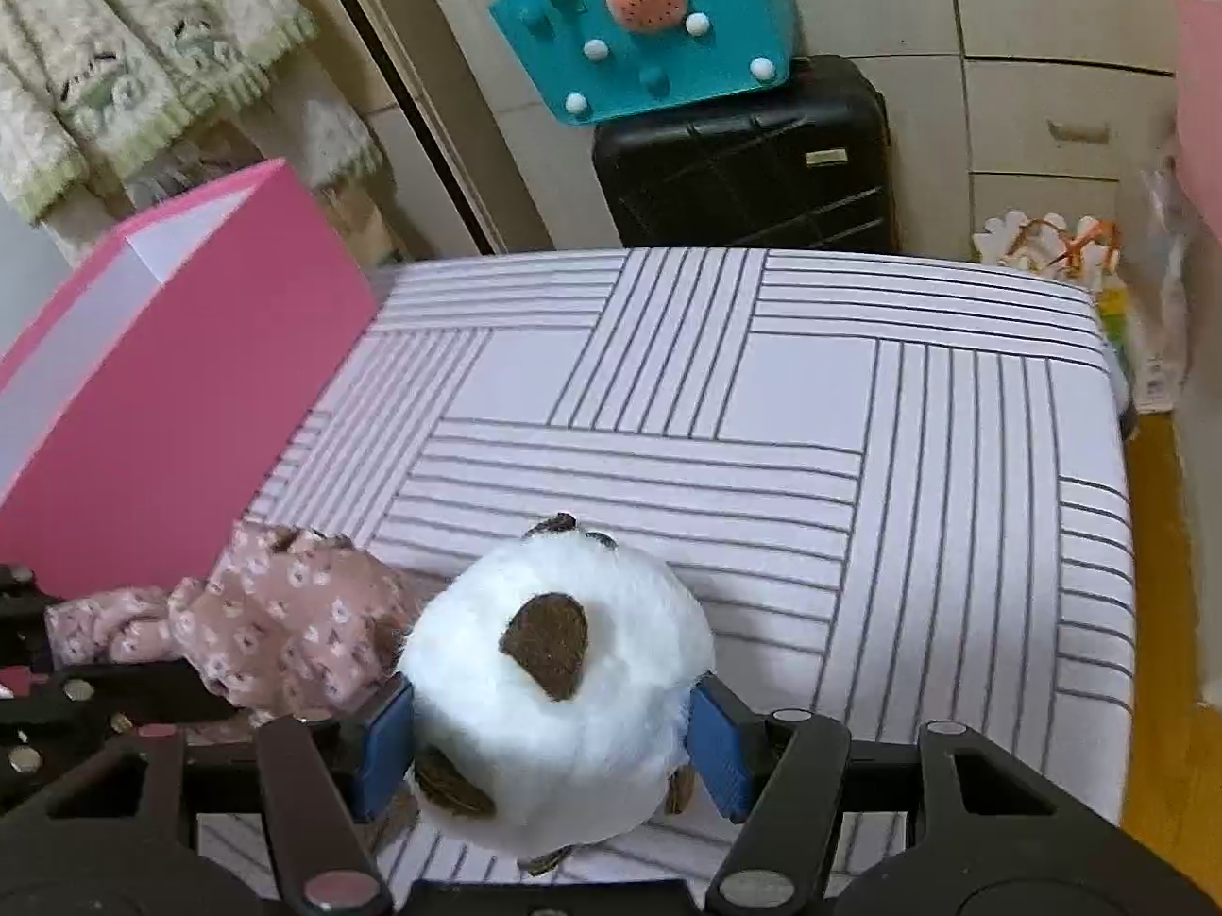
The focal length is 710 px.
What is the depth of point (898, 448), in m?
0.221
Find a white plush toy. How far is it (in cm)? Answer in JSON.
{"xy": [552, 705], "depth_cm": 12.0}
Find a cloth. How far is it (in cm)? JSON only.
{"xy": [284, 619], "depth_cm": 16.5}
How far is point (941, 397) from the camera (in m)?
0.226
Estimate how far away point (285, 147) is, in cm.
108.6
